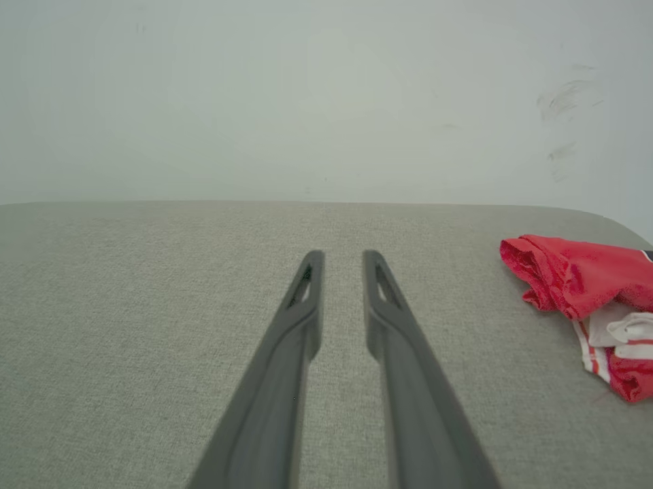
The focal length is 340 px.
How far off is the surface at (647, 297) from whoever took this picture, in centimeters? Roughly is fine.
21cm from the camera.
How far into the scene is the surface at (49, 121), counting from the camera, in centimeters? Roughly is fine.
About 71cm.
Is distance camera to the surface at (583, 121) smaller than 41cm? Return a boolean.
False
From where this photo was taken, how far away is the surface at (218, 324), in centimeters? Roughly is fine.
About 27cm.
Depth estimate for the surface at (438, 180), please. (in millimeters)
That's 644mm.
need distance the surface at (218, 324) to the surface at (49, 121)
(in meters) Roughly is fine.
The distance is about 0.74m.
